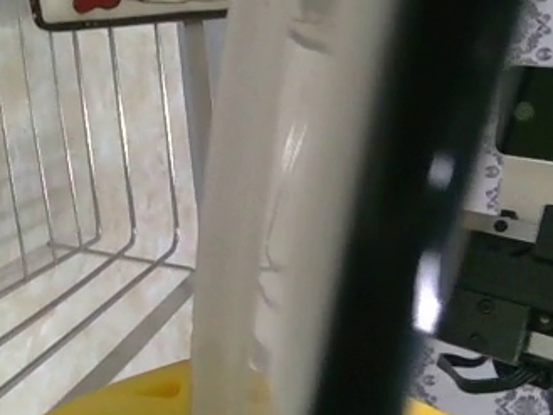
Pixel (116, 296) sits 527 mm from the camera.
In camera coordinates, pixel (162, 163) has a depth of 631 mm.
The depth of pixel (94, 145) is 505 mm.
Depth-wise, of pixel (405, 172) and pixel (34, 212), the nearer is pixel (405, 172).
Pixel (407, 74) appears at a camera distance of 48 mm.
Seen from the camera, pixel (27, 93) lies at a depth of 420 mm.
